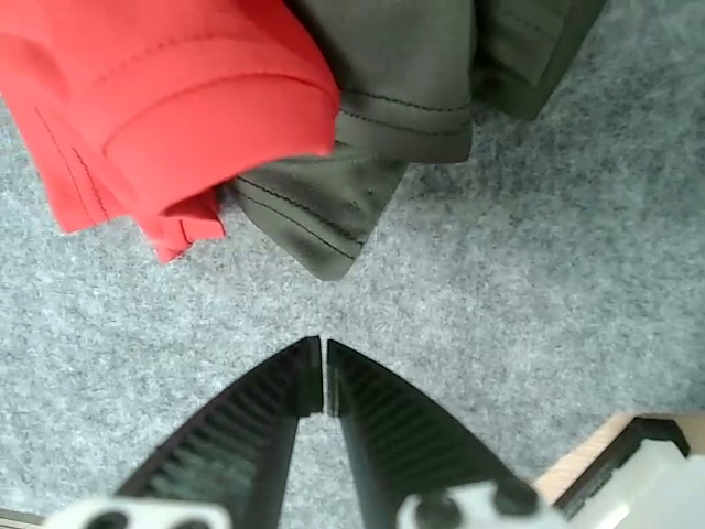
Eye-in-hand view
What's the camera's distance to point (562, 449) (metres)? 0.180 m
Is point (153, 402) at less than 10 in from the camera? yes
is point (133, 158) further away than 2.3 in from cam yes
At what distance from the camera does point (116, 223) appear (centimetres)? 19.6 cm
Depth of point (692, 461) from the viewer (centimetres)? 15.1 cm
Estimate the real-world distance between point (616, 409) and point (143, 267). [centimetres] 18.3 cm
